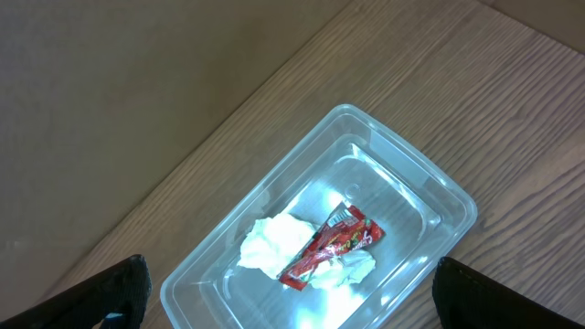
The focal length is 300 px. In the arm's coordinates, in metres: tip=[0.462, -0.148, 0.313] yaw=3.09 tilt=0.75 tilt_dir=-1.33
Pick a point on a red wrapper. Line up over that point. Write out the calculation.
Red wrapper: at (350, 231)
Where the gripper would land: (351, 255)
Error right in the image ≈ 0.001 m
Error up in the image ≈ 0.028 m
Image right, in the arm's axes = (cos(yaw), sin(yaw)) = (cos(3.09), sin(3.09)) = (-0.999, 0.052)
Image up, in the arm's axes = (-sin(yaw), cos(yaw)) = (-0.052, -0.999)
Move = error right × image right + error up × image up = 0.001 × (-0.999, 0.052) + 0.028 × (-0.052, -0.999) = (-0.002, -0.028) m
Goal = tip + move = (0.462, -0.148) + (-0.002, -0.028) = (0.460, -0.176) m
Length of the move = √((-0.002)² + (-0.028)²) = 0.028 m
Lined up to begin with (within 0.02 m)? 0.028 ≥ 0.02, so no
